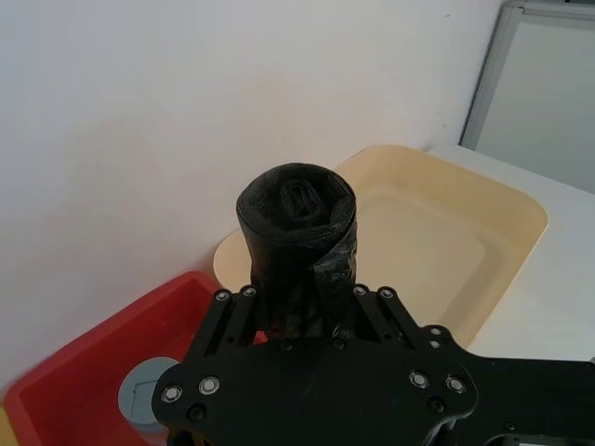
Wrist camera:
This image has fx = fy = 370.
With the spot at pixel (207, 73) as zero, what's the depth of the spot at pixel (360, 255)? Answer: 18.8 centimetres.
Tell me the distance between the spot at pixel (360, 255) and the spot at pixel (138, 248). Answer: 27.5 centimetres.
Does the spot at pixel (192, 200) fall at a range of less than 20 centimetres from the camera? Answer: No.
what is the distance from camera to the spot at pixel (167, 302) minus the distance to the spot at pixel (121, 231) Answer: 5.2 centimetres.
distance from the spot at pixel (121, 231) to the spot at pixel (167, 302)? Answer: 8.9 centimetres.
What distance separates the spot at pixel (18, 386) from the camera? Answer: 28.4 centimetres.
